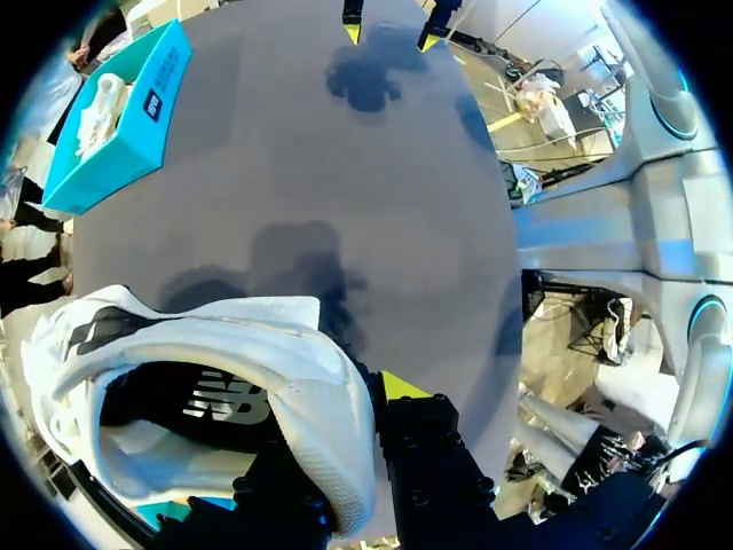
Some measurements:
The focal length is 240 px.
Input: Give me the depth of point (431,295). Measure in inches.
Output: It's about 14.9in away.
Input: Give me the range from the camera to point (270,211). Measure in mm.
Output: 326mm or so.
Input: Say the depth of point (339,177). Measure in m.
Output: I'd estimate 0.344m.
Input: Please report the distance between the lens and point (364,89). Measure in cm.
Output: 34.5cm.
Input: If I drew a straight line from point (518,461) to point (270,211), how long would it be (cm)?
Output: Straight line: 257.7cm.
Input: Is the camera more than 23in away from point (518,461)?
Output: Yes.
